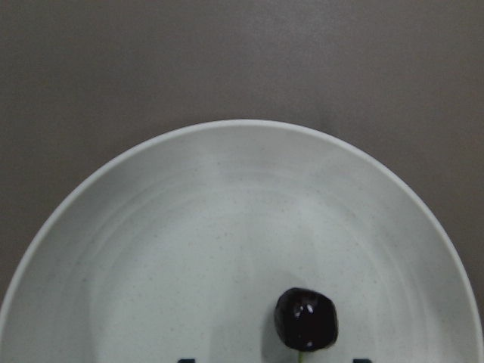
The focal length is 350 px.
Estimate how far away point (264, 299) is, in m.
0.16
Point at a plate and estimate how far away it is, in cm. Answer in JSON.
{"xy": [228, 212], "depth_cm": 16.6}
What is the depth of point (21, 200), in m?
0.16
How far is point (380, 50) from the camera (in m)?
0.20
